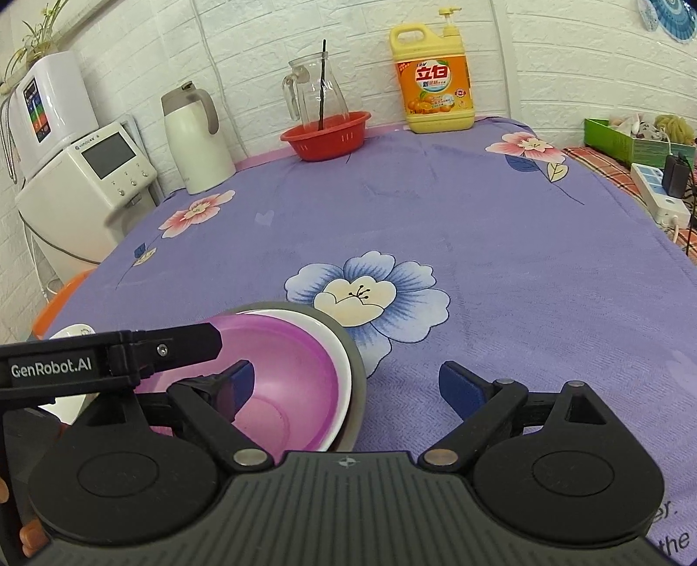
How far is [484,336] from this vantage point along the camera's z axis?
0.193 m

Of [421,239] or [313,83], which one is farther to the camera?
[313,83]

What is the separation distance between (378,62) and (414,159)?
324 millimetres

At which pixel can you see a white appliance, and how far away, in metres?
(87, 192), 0.568 metres

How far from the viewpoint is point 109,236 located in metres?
0.655

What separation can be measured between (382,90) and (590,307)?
0.652 metres

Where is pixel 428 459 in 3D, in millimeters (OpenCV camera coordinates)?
(16, 35, 57)

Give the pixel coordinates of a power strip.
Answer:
(658,196)

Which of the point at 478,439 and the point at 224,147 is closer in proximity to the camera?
the point at 478,439

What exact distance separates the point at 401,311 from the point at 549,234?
0.161 m

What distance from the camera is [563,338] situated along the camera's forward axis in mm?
171

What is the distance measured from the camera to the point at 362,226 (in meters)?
0.343

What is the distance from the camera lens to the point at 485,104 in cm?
63.0

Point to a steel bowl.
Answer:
[360, 370]

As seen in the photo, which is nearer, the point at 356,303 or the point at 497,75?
the point at 356,303

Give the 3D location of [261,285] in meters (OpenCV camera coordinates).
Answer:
(-0.082, 0.002, 0.302)

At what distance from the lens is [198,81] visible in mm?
631

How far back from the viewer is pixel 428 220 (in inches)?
12.65

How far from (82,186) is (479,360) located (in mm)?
855

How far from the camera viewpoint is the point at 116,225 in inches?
26.50
